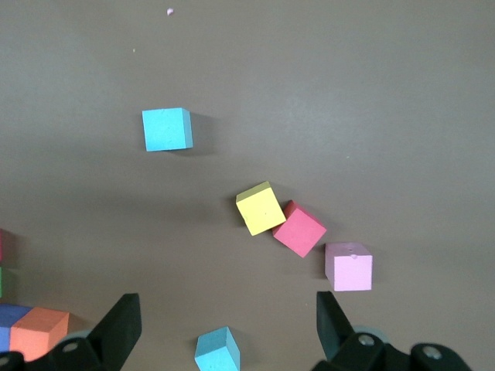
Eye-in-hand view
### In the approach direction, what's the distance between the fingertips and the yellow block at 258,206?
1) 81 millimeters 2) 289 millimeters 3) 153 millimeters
2

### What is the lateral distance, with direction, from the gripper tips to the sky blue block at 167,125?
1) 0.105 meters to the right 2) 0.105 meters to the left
2

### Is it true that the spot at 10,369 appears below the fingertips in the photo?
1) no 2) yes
2

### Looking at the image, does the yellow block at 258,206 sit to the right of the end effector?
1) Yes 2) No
1

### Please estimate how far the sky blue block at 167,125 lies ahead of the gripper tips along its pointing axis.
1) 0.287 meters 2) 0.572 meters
1

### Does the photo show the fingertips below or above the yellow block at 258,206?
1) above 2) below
2

